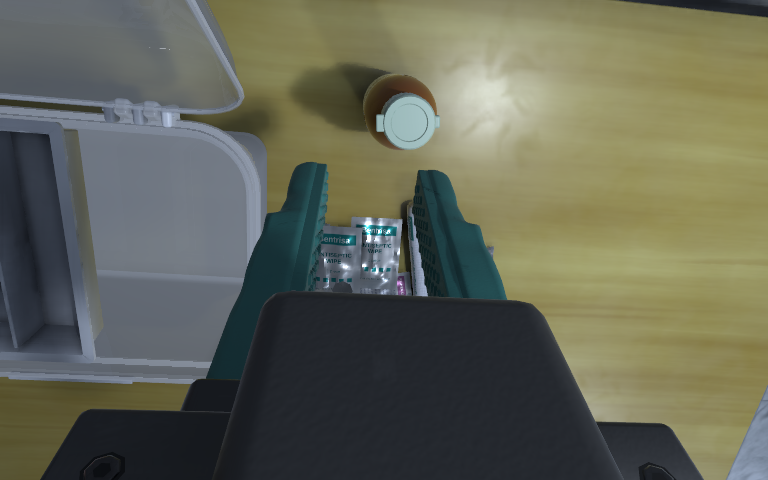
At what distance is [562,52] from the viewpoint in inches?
13.12

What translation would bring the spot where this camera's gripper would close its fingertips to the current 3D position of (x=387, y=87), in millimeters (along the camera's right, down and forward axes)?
(6, -62, 81)

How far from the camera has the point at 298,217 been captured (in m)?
0.126

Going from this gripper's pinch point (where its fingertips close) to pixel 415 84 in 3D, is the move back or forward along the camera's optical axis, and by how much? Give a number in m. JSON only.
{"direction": "forward", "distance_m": 0.082}

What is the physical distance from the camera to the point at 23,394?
40.8cm

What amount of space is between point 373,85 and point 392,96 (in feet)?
0.162

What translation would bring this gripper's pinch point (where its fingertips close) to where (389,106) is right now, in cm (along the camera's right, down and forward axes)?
(0.7, -4.4, 5.1)

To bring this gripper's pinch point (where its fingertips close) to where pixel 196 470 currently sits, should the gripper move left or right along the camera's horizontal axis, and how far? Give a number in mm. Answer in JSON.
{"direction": "left", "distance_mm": 17}

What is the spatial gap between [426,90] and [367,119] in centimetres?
3.6

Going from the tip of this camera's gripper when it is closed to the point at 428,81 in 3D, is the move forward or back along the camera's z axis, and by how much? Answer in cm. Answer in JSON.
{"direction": "forward", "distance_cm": 16.8}

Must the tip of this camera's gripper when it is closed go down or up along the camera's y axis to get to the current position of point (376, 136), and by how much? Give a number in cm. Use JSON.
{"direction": "up", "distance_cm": 3.9}

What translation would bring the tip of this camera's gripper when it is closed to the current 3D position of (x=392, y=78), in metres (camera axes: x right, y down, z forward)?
(0.009, -0.070, 0.088)

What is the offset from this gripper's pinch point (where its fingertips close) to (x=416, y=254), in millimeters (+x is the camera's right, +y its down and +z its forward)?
(30, 30, 192)

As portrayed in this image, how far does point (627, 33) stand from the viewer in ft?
1.086

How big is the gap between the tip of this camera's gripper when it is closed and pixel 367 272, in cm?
21.5

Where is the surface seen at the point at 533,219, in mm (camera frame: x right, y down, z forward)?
(120, -16, 376)

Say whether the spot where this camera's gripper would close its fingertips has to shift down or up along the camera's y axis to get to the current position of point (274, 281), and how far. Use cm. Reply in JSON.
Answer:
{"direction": "down", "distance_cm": 2.8}

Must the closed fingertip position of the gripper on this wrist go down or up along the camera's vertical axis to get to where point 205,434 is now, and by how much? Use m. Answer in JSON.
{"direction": "down", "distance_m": 0.043}

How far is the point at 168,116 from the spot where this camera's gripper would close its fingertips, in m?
0.124

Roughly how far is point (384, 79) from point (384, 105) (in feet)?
0.112
